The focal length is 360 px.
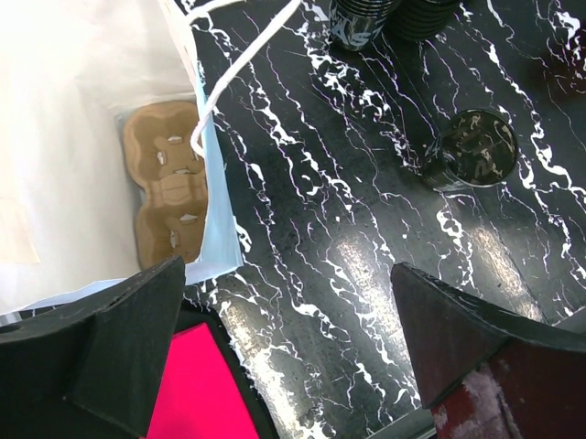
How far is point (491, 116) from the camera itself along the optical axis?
0.39 metres

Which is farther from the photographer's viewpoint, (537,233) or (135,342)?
(537,233)

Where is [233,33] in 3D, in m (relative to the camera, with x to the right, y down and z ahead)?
(-0.083, -0.261, 0.487)

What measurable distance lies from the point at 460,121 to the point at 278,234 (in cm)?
25.4

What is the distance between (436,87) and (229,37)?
0.963 feet

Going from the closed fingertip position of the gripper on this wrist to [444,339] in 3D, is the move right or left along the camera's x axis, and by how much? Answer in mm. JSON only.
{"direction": "right", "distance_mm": 44}

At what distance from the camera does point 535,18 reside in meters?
0.51

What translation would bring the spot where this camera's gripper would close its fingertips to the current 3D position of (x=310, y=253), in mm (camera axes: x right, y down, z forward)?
(23, 21, 311)

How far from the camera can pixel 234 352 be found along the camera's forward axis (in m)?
0.44

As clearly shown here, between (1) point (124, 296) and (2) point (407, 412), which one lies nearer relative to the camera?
(1) point (124, 296)

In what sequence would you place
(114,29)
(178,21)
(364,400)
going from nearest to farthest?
(178,21) < (114,29) < (364,400)

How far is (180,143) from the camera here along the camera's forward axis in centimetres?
46.2

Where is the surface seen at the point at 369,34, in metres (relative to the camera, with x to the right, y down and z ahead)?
(0.093, -0.234, 0.439)

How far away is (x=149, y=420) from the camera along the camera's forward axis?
11.5 centimetres

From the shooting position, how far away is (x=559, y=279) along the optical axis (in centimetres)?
47.1

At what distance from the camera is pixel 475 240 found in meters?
0.47

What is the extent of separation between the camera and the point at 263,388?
44.1 centimetres

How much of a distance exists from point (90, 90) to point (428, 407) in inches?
15.83

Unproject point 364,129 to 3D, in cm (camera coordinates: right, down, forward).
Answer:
(9.5, -12.6, 48.1)

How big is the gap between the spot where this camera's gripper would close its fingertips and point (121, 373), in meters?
0.07

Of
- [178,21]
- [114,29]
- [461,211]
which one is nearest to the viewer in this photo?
[178,21]

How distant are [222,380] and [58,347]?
369 millimetres

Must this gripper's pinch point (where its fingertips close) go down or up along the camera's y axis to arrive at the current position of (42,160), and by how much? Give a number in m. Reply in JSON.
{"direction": "up", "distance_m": 0.068}

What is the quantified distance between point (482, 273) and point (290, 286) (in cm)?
25.3

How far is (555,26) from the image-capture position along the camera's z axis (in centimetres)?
50.8

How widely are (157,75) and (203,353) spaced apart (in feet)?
1.00

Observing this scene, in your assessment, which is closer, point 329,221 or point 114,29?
point 114,29
